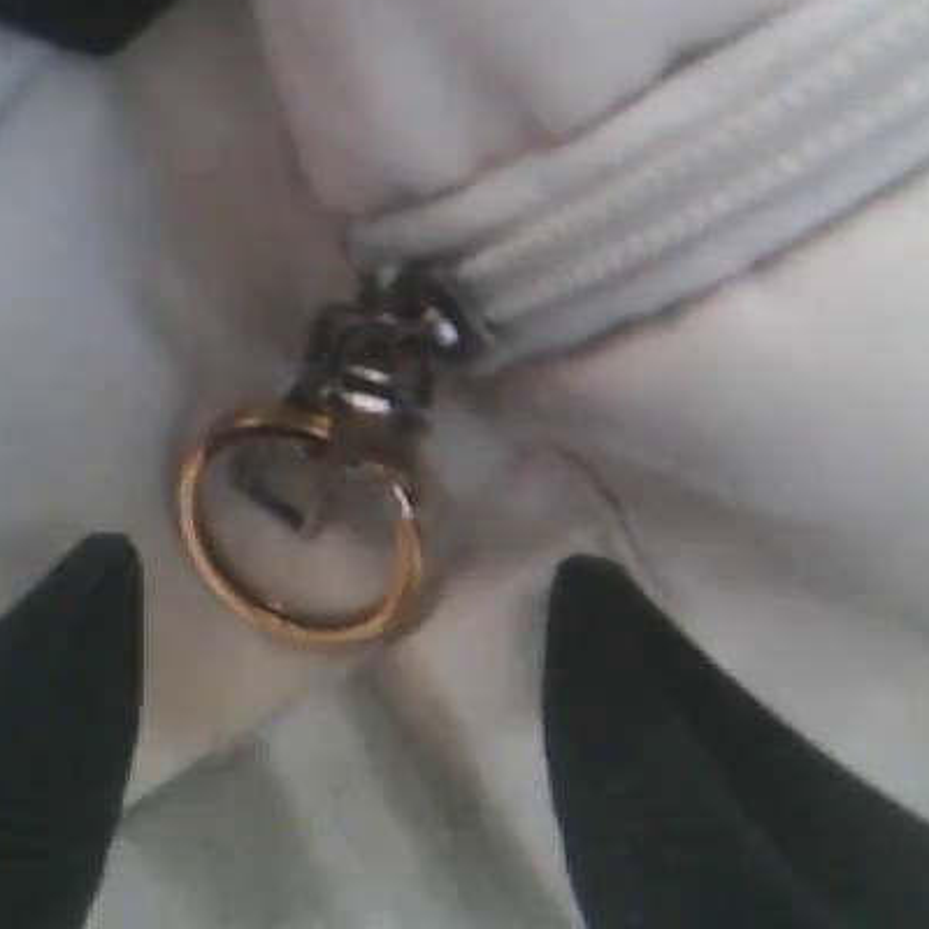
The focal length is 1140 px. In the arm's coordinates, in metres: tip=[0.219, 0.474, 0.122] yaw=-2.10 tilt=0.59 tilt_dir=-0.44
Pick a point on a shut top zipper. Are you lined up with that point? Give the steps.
Shut top zipper: pixel (765, 163)
Going straight down, the gripper lands at: (337, 628)
Offset right in the picture: about 0.035 m
Offset up in the picture: about 0.038 m
Picture right, in the arm's axes = (cos(yaw), sin(yaw)) = (cos(-2.10), sin(-2.10)) = (-0.505, -0.863)
Picture up, in the arm's axes = (-sin(yaw), cos(yaw)) = (0.863, -0.505)
Move = offset right * picture right + offset up * picture up = 0.035 * (-0.505, -0.863) + 0.038 * (0.863, -0.505) = (0.015, -0.049) m
Goal = tip + move = (0.219, 0.474) + (0.015, -0.049) = (0.234, 0.425) m
Distance to move = sqrt(0.015^2 + (-0.049)^2) = 0.051 m
Lined up (within 0.02 m)? 0.051 >= 0.02, so no
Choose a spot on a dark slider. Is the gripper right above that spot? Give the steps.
Dark slider: pixel (382, 361)
Going straight down, the gripper lands at: (337, 628)
Offset right in the picture: about 0.005 m
Offset up in the picture: about 0.024 m
Picture right, in the arm's axes = (cos(yaw), sin(yaw)) = (cos(-2.10), sin(-2.10)) = (-0.505, -0.863)
Picture up, in the arm's axes = (-sin(yaw), cos(yaw)) = (0.863, -0.505)
Move = offset right * picture right + offset up * picture up = 0.005 * (-0.505, -0.863) + 0.024 * (0.863, -0.505) = (0.018, -0.016) m
Goal = tip + move = (0.219, 0.474) + (0.018, -0.016) = (0.237, 0.458) m
Distance to move = sqrt(0.018^2 + (-0.016)^2) = 0.024 m
Lined up (within 0.02 m)? 0.024 >= 0.02, so no
